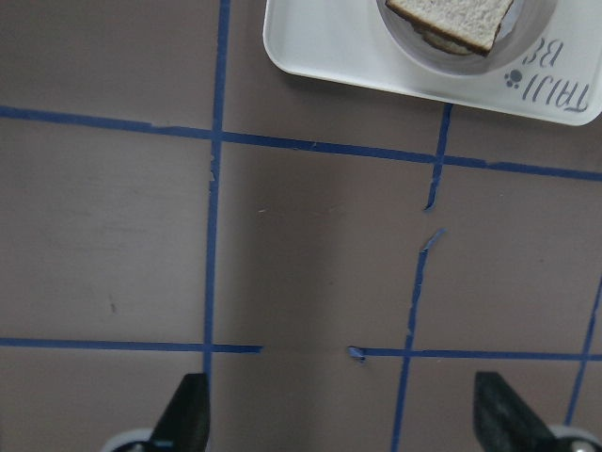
Prompt: Find the distance between the surface at column 73, row 404 and the camera. Report lengths in cm.
Response: 52.3 centimeters

Prompt: What is the direct line distance between the surface at column 3, row 392 and the surface at column 308, row 225 (cm)?
Response: 41.4 centimeters

Prompt: Please report the distance between the lens and the surface at column 110, row 368. Report lengths in cm.
Response: 51.6 centimeters

Prompt: Does the surface at column 585, row 24 fall at a range of less than 20 centimeters from the camera?
Response: No

Prompt: Is the surface at column 39, row 363 more distant from the camera than 90 centimeters?
Response: No

